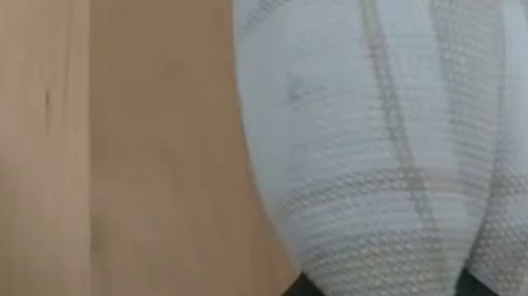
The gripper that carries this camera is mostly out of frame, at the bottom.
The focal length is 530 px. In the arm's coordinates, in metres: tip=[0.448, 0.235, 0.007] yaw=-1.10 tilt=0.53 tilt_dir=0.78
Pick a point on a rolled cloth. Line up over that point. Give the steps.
Rolled cloth: at (387, 228)
Going straight down, the gripper lands at: (391, 289)
Error right in the image ≈ 0.002 m
Error up in the image ≈ 0.010 m
Image right, in the arm's axes = (cos(yaw), sin(yaw)) = (cos(-1.10), sin(-1.10)) = (0.454, -0.891)
Image up, in the arm's axes = (-sin(yaw), cos(yaw)) = (0.891, 0.454)
Move = error right × image right + error up × image up = 0.002 × (0.454, -0.891) + 0.010 × (0.891, 0.454) = (0.010, 0.003) m
Goal = tip + move = (0.448, 0.235) + (0.010, 0.003) = (0.458, 0.238) m
Distance to move = √(0.010² + 0.003²) = 0.010 m
Lined up before the move (within 0.02 m)? 0.010 < 0.02, so yes
